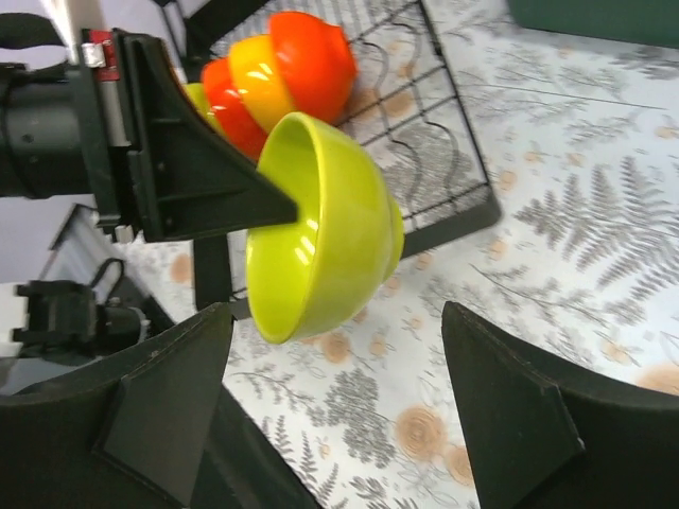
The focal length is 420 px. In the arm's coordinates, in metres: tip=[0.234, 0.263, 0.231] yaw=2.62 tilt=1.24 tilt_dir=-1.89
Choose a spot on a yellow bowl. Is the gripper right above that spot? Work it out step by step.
Yellow bowl: pixel (314, 269)
Going straight down, the gripper lands at: (480, 357)
Offset right in the image ≈ -0.009 m
Offset up in the image ≈ 0.018 m
Image right, in the arm's axes = (cos(yaw), sin(yaw)) = (cos(2.62), sin(2.62)) = (-0.867, 0.498)
Image up, in the arm's axes = (-sin(yaw), cos(yaw)) = (-0.498, -0.867)
Move = offset right × image right + offset up × image up = -0.009 × (-0.867, 0.498) + 0.018 × (-0.498, -0.867) = (-0.001, -0.020) m
Target = tip + move = (0.234, 0.263) + (-0.001, -0.020) = (0.233, 0.243) m
Length of the move = √((-0.001)² + (-0.020)²) = 0.02002 m
Lined up (within 0.02 m)? 0.02002 ≥ 0.02, so no
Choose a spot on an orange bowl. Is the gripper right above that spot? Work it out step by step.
Orange bowl: pixel (316, 64)
Going straight down, the gripper lands at: (480, 357)
Offset right in the image ≈ -0.092 m
Offset up in the image ≈ 0.249 m
Image right, in the arm's axes = (cos(yaw), sin(yaw)) = (cos(2.62), sin(2.62)) = (-0.867, 0.498)
Image up, in the arm's axes = (-sin(yaw), cos(yaw)) = (-0.498, -0.867)
Move = offset right × image right + offset up × image up = -0.092 × (-0.867, 0.498) + 0.249 × (-0.498, -0.867) = (-0.044, -0.262) m
Target = tip + move = (0.234, 0.263) + (-0.044, -0.262) = (0.190, 0.001) m
Length of the move = √((-0.044)² + (-0.262)²) = 0.266 m
Lined up (within 0.02 m)? 0.266 ≥ 0.02, so no
